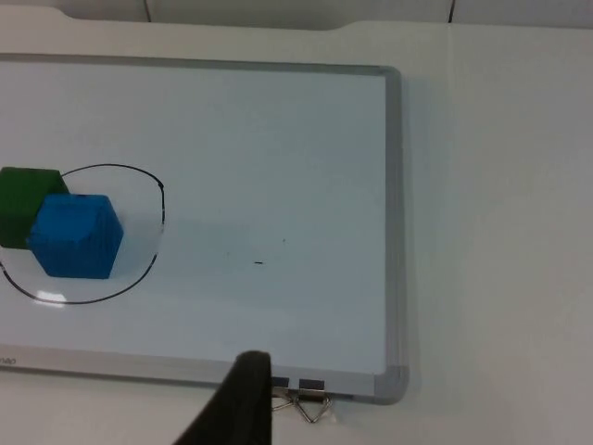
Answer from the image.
* **more distant: the metal binder clip at [306, 401] or pixel [51, 128]:** pixel [51, 128]
* **pixel [198, 61] z distance from camera:** 65.3 cm
* **pixel [54, 256] z-depth:** 44.0 cm
* **depth of pixel [67, 29]:** 72.4 cm
* **distance camera to pixel [531, 278]:** 45.6 cm
